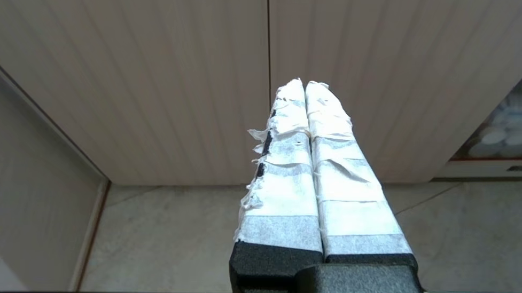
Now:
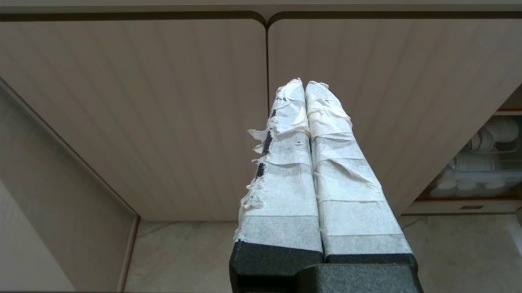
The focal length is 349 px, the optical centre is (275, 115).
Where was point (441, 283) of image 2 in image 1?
[485, 262]
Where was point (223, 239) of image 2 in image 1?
[211, 208]
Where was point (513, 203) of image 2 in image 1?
out of view
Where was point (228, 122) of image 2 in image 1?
out of view
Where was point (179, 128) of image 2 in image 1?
[134, 6]
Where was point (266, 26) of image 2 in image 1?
out of view
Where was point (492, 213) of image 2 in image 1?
out of view
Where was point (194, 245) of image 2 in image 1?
[176, 216]
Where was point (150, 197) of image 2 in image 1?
[116, 146]
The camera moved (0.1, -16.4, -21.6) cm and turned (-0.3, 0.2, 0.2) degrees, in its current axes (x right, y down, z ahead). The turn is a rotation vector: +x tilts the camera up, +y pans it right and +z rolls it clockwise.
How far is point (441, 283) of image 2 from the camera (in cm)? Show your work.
In image 1: (485, 262)
Lens distortion: small
Without the rotation = (485, 262) rotated by (0.3, -0.2, -0.2) degrees = (483, 259)
Parallax in x = 483 - 441 = 42 px
Pixels from centre = 483 - 275 = 208 px
Depth = (focal length * move right - pixels from centre * move ahead) / parallax = (349 * 0.1 - 208 * (-21.6)) / 42 = (34.9 - (-4492.8)) / 42 = 4527.7 / 42 = 107.8 cm
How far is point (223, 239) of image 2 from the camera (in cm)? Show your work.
In image 1: (211, 208)
Lens distortion: small
Without the rotation = (211, 208) rotated by (0.3, -0.2, -0.2) degrees = (210, 206)
Parallax in y = 206 - 239 = -33 px
Pixels from centre = 206 - 115 = 91 px
Depth = (focal length * move down - pixels from centre * move ahead) / parallax = (349 * (-16.4) - 91 * (-21.6)) / (-33) = (-5723.6 - (-1965.6)) / (-33) = -3758 / (-33) = 113.9 cm
